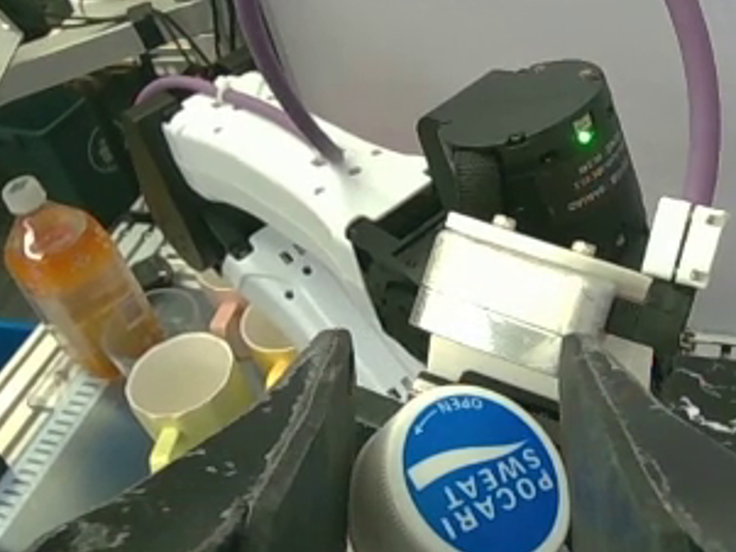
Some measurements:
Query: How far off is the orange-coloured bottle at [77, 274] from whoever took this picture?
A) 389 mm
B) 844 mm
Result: B
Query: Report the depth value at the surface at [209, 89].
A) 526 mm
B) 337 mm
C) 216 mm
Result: A
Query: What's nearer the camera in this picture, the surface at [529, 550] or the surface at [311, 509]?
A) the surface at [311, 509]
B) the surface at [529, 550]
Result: A
